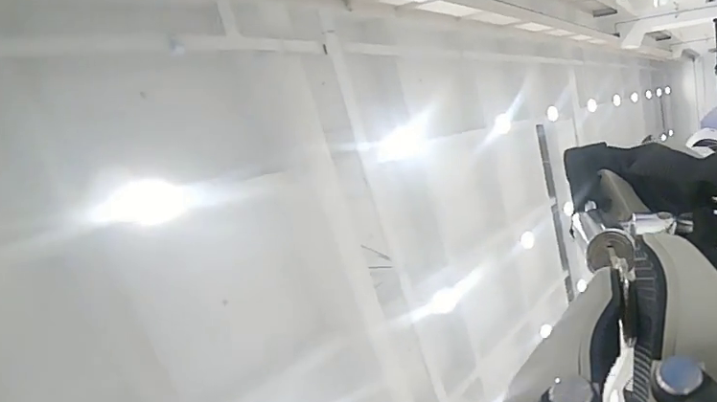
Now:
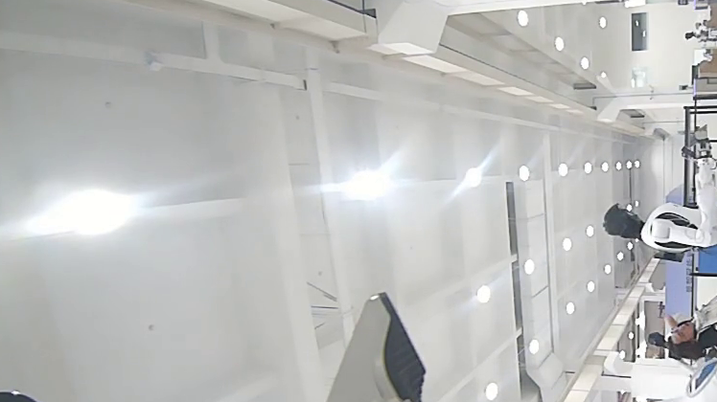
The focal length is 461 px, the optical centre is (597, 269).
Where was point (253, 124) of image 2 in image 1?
[281, 97]
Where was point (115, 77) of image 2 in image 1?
[141, 68]
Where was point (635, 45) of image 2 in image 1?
out of view
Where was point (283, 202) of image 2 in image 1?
[322, 171]
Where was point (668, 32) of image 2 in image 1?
out of view
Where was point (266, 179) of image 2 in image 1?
[303, 151]
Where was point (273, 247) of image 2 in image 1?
[321, 217]
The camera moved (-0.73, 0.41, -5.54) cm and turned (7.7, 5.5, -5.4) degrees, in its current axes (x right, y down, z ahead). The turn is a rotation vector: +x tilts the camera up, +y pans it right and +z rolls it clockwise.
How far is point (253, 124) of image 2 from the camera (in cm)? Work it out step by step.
In image 1: (281, 97)
Lens distortion: too large to triangulate
Depth ≈ 310.1 cm
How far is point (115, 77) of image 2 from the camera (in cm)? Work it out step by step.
In image 1: (141, 68)
Lens distortion: too large to triangulate
Depth ≈ 241.7 cm
